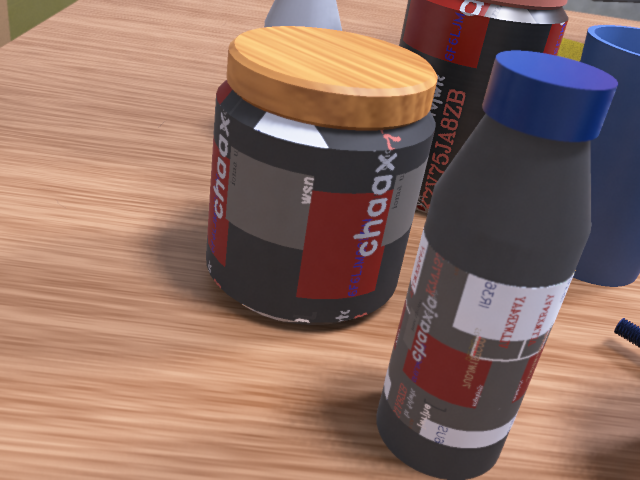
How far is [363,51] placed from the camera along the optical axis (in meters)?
0.26

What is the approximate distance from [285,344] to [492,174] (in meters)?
0.12

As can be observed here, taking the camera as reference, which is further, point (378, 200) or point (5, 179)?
point (5, 179)

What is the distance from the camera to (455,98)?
0.33 m

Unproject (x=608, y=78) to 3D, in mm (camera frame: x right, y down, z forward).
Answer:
(71, -40, 165)

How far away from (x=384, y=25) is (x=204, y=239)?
51.6 centimetres

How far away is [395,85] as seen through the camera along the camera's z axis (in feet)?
0.74

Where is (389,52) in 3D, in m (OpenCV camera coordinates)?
(0.027, -0.074, 0.262)

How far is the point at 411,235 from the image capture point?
344 millimetres

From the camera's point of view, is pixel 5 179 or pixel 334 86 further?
pixel 5 179

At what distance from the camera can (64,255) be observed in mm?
286

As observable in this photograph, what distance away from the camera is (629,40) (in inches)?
12.77

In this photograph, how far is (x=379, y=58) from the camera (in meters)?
0.25

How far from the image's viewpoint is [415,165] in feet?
0.80

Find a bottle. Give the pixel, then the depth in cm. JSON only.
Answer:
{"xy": [494, 265], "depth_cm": 17.1}

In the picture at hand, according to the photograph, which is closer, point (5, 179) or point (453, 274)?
point (453, 274)

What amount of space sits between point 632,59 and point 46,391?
25.6cm

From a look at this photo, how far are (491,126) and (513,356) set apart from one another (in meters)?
0.07
